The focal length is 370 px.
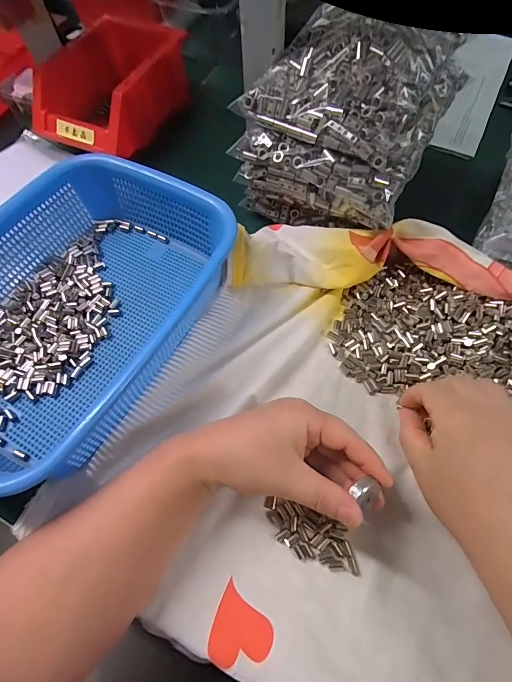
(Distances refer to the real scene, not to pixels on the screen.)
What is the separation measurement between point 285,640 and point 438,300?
0.974ft

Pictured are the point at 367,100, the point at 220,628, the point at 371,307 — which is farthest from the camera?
the point at 371,307

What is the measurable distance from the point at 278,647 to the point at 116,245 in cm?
38.0

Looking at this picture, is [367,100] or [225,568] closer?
[225,568]

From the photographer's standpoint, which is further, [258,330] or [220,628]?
[258,330]

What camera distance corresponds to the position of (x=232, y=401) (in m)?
0.312

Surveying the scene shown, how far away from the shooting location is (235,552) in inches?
10.77

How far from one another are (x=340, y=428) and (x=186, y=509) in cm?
11.5

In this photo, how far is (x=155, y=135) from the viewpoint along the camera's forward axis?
48.4 cm

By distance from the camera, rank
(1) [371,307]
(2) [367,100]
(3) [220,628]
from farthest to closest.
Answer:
1. (1) [371,307]
2. (2) [367,100]
3. (3) [220,628]

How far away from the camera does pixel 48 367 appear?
32.8 centimetres

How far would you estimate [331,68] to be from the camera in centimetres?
31.8

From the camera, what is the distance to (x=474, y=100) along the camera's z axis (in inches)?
20.10

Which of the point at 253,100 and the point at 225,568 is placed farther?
the point at 253,100

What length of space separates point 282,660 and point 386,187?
36.0 centimetres

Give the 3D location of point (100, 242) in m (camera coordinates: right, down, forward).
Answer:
(-0.168, -0.106, 0.401)

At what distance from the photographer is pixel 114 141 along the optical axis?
422 mm

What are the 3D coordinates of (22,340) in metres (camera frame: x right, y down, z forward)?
(-0.213, -0.001, 0.339)

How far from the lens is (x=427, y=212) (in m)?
0.466

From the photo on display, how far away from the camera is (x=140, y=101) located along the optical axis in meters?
0.435

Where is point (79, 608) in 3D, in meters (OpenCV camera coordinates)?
(-0.102, 0.154, 0.214)

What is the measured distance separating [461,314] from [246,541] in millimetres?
263

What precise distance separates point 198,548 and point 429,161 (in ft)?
1.646
